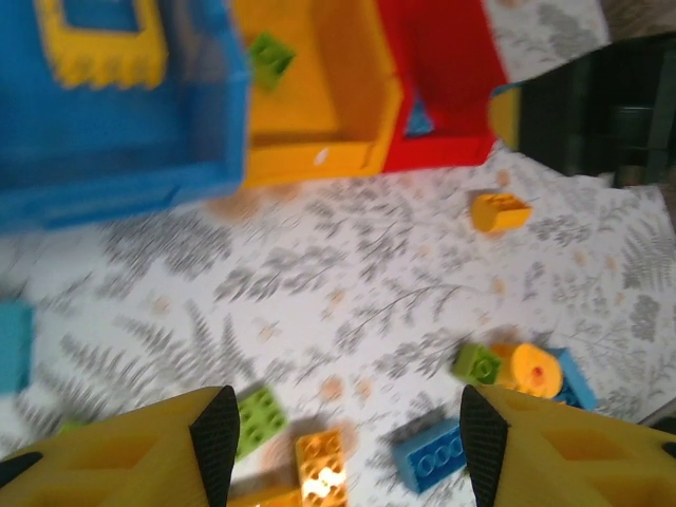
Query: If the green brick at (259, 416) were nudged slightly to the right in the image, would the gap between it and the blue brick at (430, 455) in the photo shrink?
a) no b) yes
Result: b)
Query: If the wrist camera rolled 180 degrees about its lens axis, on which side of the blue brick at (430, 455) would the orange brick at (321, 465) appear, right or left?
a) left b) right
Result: b)
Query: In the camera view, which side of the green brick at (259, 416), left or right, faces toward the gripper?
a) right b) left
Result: a)
